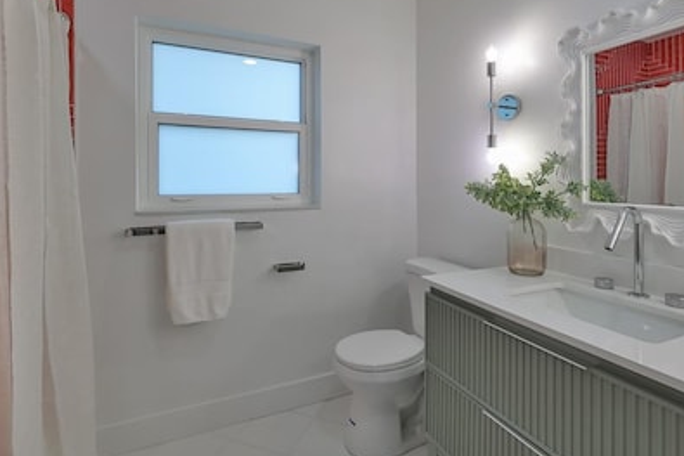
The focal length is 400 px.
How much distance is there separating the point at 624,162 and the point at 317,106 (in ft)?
4.70

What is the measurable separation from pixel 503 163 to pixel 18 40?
71.7 inches

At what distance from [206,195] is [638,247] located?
182 cm

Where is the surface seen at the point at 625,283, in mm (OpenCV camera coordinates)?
(954, 172, 1350)

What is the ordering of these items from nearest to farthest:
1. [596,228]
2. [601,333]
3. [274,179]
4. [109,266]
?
[601,333], [596,228], [109,266], [274,179]

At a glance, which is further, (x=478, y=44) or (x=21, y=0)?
(x=478, y=44)

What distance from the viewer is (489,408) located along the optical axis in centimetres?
129

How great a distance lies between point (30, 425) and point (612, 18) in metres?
2.21

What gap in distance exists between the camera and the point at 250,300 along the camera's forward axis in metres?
2.10

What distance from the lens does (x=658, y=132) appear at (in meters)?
1.22

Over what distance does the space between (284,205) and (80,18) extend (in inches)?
48.3

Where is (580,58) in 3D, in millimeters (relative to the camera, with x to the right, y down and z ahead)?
(889, -636, 1387)

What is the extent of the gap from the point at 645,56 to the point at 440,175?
3.64 ft

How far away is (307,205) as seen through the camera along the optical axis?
7.12ft

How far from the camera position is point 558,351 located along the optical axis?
104cm

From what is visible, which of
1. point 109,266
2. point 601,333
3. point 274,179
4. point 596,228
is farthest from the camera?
point 274,179

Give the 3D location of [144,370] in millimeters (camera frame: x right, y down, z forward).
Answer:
(-885, 616, 1948)

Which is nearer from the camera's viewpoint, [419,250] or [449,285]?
[449,285]

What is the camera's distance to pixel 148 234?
187 centimetres

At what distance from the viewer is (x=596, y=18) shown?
52.2 inches

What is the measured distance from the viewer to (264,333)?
2154 mm

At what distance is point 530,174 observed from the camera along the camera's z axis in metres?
1.58

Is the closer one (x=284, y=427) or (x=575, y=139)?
(x=575, y=139)
